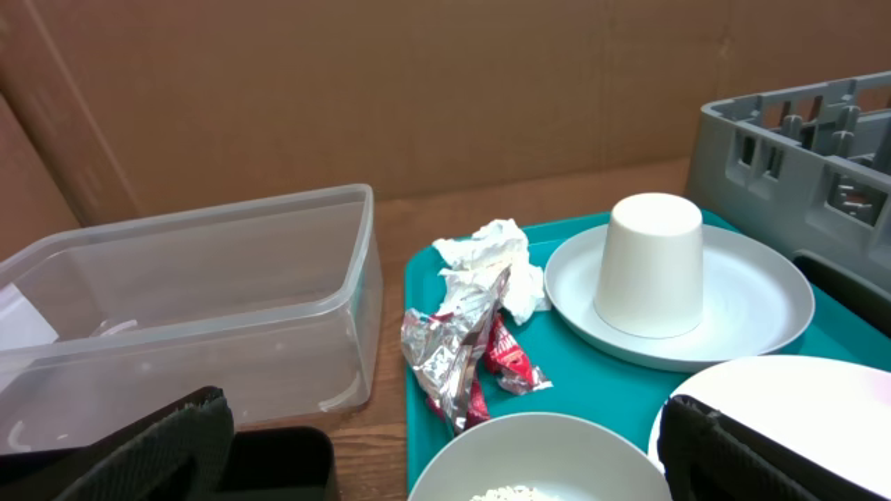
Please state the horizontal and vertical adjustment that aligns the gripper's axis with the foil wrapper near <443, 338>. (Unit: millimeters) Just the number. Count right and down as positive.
(-2, 107)

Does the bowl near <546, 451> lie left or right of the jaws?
right

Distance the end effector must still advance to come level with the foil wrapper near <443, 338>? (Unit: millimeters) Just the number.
168

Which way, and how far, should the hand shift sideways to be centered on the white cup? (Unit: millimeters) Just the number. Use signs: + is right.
138

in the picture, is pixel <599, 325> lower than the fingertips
no

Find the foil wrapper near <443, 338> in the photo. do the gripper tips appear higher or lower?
lower

